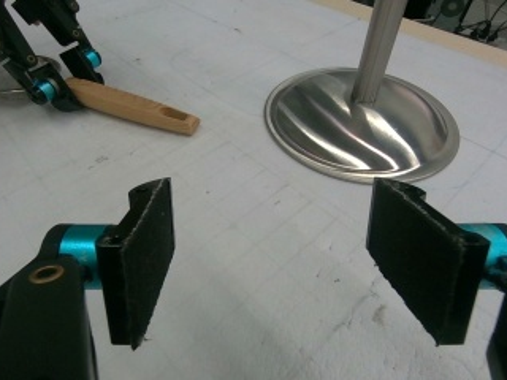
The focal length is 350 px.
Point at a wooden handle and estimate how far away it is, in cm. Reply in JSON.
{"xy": [102, 98], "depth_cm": 26.8}
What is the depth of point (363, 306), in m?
0.170
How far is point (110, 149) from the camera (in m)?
0.253
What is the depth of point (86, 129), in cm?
26.9
